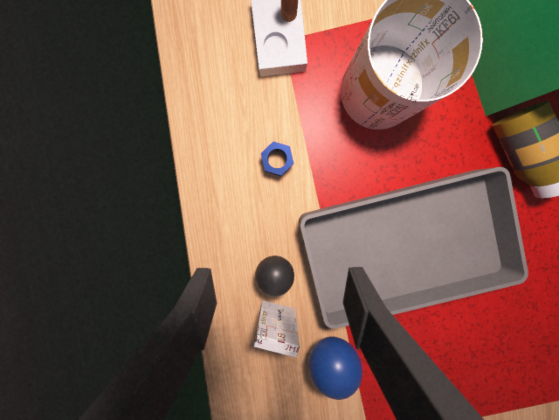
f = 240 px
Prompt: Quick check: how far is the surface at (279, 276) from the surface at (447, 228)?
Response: 199 millimeters

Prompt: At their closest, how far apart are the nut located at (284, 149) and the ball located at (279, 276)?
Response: 86 millimeters

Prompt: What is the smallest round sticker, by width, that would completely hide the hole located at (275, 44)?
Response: 25 millimeters

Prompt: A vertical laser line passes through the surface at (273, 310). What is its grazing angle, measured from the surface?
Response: 0°

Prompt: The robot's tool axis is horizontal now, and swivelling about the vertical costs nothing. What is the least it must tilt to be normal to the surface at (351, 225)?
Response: 90°

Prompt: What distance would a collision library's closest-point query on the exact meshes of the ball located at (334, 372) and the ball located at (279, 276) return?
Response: 67 millimeters

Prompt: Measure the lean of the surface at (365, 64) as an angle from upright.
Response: 0°

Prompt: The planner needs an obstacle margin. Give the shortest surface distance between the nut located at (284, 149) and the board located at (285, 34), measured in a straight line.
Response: 74 millimeters

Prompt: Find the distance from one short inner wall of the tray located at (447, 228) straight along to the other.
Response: 210 millimeters

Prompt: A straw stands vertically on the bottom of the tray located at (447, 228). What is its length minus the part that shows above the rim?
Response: 26 millimeters

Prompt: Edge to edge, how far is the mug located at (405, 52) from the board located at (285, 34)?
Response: 41 millimeters

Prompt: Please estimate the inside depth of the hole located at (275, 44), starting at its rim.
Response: 6 millimeters

